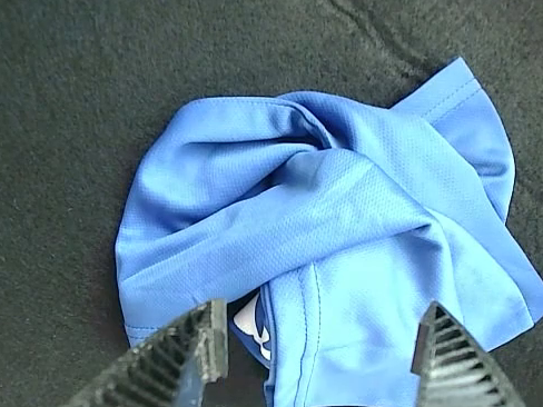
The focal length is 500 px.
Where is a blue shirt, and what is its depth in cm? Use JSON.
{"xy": [334, 266], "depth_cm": 24.5}
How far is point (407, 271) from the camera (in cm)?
25.6
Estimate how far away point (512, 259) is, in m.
0.293
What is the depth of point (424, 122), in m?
0.264
